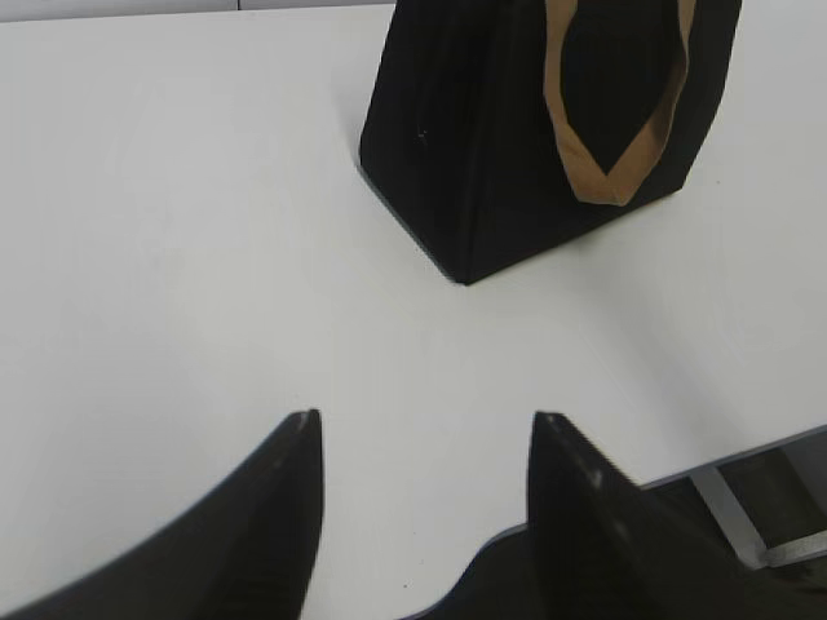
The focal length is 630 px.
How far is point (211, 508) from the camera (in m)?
0.083
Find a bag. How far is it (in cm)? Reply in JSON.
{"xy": [530, 122], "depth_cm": 38.5}
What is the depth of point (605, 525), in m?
0.081
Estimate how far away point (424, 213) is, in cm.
45.2
